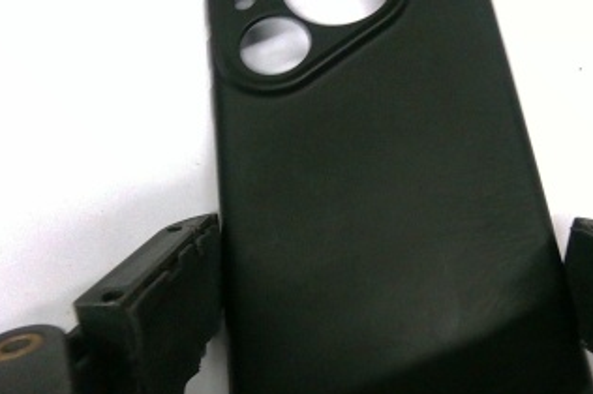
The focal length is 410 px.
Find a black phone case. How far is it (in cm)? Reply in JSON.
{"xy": [406, 349], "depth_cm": 8.3}
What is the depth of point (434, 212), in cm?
8.8
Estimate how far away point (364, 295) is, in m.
0.09
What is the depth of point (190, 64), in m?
0.11
